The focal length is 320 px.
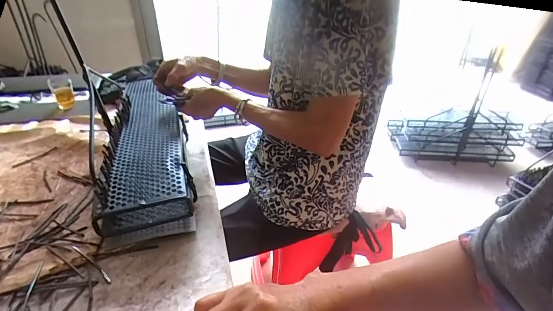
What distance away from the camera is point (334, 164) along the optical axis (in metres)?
0.66

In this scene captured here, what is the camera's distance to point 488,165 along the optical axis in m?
1.96

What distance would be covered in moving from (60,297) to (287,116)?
45.0 centimetres

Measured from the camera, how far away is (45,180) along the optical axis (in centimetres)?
70.2

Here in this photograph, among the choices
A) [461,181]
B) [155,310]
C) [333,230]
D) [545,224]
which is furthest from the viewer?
[461,181]

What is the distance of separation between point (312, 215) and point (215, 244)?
0.23 metres

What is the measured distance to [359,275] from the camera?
33.1 cm

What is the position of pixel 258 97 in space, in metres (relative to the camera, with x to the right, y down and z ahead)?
(-0.049, -0.161, 0.896)

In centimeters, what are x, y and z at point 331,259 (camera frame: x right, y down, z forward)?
(13.9, 26.6, 82.6)

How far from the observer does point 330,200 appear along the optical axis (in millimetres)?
687

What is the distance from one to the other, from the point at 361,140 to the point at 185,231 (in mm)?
378

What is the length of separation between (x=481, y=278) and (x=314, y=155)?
14.85 inches

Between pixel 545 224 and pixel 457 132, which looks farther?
pixel 457 132

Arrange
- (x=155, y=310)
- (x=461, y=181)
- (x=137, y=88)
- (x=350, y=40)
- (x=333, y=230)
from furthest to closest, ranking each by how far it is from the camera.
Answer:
(x=461, y=181) > (x=137, y=88) > (x=333, y=230) > (x=350, y=40) > (x=155, y=310)

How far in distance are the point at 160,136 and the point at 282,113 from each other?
0.26m

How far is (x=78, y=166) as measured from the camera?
748mm

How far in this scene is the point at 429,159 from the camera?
1.97 metres

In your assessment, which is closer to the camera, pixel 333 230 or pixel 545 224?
pixel 545 224

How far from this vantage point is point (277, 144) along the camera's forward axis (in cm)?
70.2

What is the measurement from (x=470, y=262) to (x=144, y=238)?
46.5 centimetres

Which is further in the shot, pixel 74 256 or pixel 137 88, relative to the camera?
pixel 137 88

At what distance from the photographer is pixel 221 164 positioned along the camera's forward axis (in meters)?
0.95

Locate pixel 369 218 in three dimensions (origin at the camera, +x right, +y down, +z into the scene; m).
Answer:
(0.222, 0.150, 0.775)
